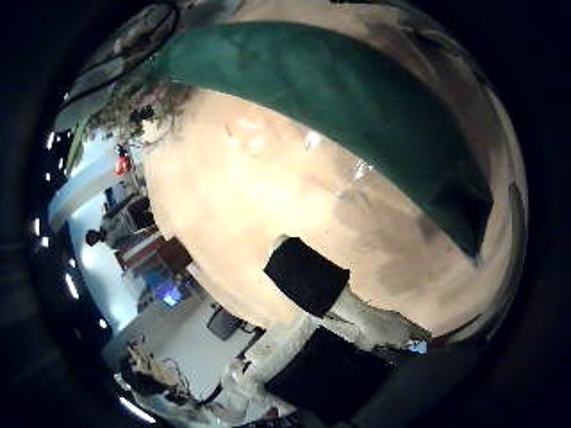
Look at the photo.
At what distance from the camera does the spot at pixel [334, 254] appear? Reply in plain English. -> About 10.7 centimeters from the camera.
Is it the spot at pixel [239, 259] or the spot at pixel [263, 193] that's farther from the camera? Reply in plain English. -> I'd go with the spot at pixel [239, 259].
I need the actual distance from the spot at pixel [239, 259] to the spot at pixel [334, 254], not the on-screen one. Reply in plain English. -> Approximately 14.8 centimeters.
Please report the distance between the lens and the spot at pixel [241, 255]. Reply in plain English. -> Close to 18.9 centimeters.
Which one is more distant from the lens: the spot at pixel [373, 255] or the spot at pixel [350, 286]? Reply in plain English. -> My answer is the spot at pixel [350, 286].
